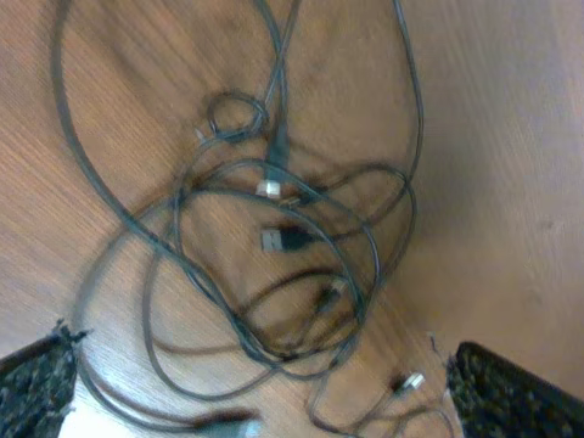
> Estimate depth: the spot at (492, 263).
Roughly 34.7 centimetres
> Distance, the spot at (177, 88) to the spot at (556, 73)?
Roughly 29.9 centimetres
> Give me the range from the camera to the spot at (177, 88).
Roughly 19.1 centimetres
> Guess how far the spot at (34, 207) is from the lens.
Roughly 17.5 centimetres
